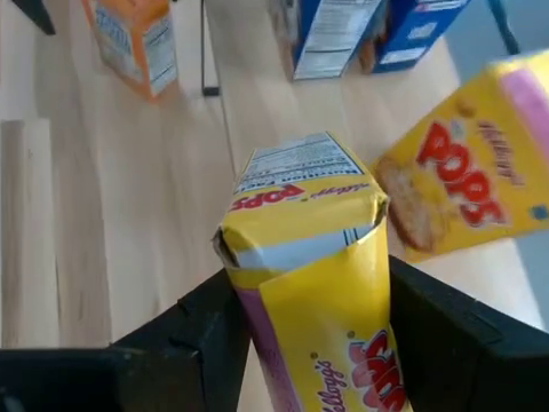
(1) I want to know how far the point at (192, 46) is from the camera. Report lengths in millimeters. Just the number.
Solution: 437
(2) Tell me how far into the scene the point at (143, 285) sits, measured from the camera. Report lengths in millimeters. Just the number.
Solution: 355
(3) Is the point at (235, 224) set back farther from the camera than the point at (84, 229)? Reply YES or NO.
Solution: NO
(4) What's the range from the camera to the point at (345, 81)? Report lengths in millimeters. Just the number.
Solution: 280
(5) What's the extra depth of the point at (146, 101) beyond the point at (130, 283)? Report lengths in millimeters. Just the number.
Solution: 55
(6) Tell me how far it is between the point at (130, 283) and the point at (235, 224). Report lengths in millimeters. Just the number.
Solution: 312
